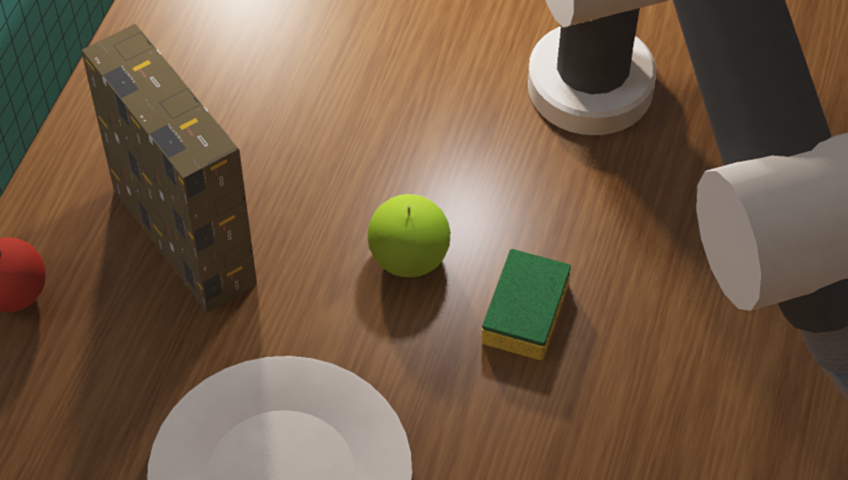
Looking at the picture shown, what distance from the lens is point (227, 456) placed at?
4.921 feet

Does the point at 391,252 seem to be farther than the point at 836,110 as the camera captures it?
No

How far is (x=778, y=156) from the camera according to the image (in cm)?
112.8

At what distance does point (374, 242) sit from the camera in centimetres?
157.6

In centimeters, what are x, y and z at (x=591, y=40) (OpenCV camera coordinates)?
(15.9, -18.9, 163.6)

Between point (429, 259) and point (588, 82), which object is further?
point (588, 82)

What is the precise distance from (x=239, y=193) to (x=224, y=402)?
188mm

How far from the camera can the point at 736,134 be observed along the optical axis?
3.776 ft

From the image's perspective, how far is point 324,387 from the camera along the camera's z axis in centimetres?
153.1

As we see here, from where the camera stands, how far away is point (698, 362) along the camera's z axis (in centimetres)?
156.2

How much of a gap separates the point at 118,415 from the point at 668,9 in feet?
2.357

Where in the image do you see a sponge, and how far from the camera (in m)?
(526, 304), 1.560 m

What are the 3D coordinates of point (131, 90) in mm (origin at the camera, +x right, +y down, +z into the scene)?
(-250, -128, 1477)

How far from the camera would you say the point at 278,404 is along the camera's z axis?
1.528 metres

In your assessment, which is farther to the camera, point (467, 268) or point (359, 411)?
point (467, 268)

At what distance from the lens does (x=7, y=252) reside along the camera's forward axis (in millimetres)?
1551

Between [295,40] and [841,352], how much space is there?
789 mm

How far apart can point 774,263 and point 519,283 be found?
49.7cm
